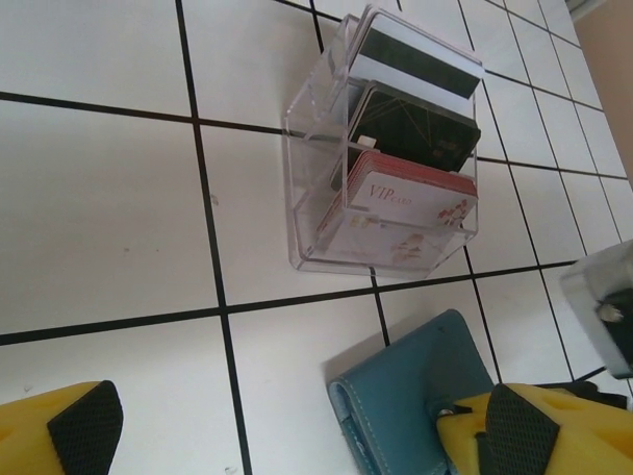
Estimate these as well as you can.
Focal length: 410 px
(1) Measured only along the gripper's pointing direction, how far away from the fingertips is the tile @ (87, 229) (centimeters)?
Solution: 9.1cm
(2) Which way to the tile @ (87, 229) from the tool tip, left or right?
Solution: left
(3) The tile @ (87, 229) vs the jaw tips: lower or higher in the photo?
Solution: higher
